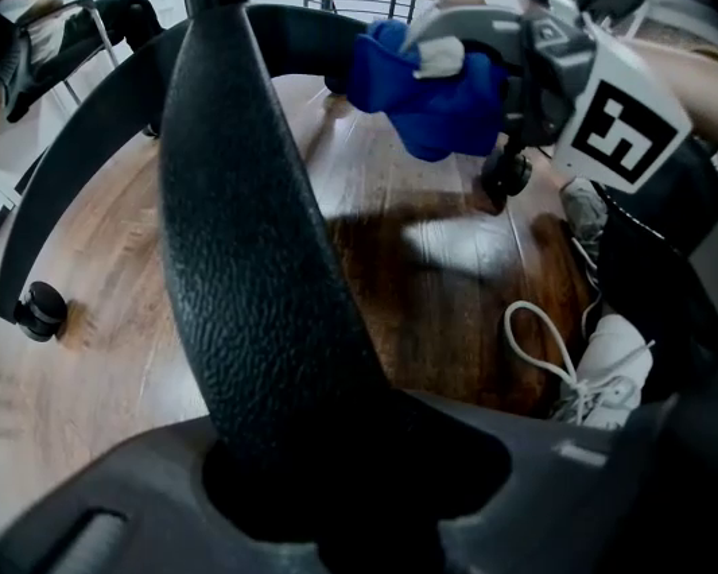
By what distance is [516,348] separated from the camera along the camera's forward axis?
0.463 feet

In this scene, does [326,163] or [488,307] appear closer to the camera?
[488,307]

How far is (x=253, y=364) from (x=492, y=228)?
0.26 meters

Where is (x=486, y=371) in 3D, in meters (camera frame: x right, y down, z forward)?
(0.106, 0.069, 0.144)

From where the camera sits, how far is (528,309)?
0.559 feet

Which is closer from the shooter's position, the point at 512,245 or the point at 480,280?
the point at 480,280

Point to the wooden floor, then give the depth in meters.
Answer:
[437,306], 0.163 meters

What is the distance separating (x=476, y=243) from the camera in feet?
0.65

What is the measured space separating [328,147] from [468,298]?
24.7 centimetres

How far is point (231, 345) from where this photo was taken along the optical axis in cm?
6.9

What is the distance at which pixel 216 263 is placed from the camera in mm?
73

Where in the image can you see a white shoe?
(605, 360)

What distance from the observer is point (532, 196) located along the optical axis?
261 millimetres

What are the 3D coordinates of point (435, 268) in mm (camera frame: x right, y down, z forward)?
(69, -17, 178)

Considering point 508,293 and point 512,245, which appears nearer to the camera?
point 508,293

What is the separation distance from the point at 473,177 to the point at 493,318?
0.21 metres

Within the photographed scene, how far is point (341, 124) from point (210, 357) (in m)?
0.35

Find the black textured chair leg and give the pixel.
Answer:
(251, 225)

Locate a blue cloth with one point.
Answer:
[426, 111]

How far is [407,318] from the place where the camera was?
15.6 centimetres

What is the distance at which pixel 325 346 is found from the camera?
3.12 inches
